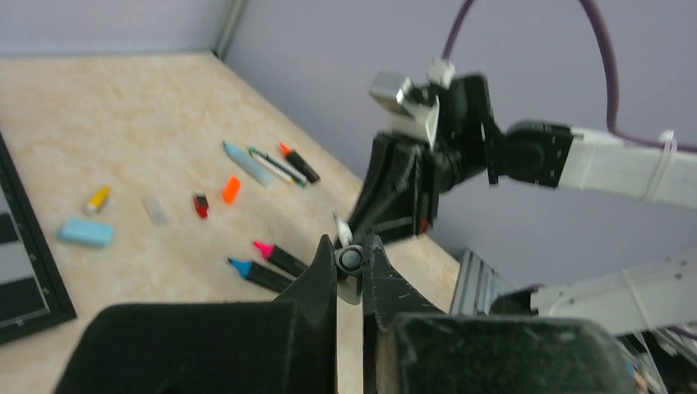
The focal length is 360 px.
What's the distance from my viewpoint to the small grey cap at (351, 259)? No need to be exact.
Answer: 5 inches
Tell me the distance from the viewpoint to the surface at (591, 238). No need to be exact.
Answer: 27 inches
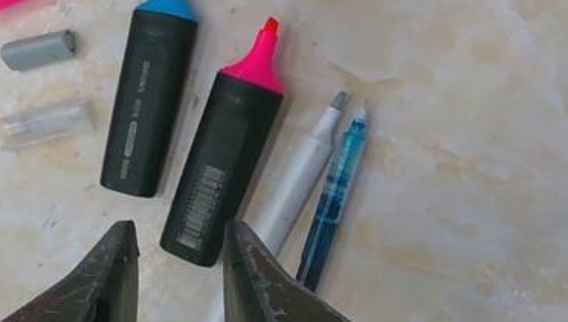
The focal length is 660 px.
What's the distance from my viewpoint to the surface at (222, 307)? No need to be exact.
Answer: 10 inches
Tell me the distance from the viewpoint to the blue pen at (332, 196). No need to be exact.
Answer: 10 inches
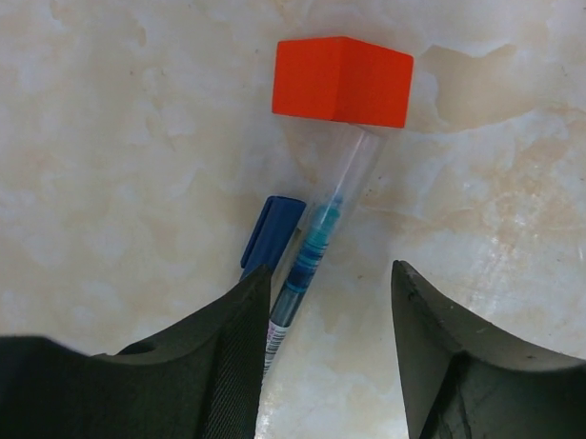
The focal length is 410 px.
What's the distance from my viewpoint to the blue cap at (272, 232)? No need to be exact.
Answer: 6 inches
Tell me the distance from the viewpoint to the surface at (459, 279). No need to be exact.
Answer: 6 inches
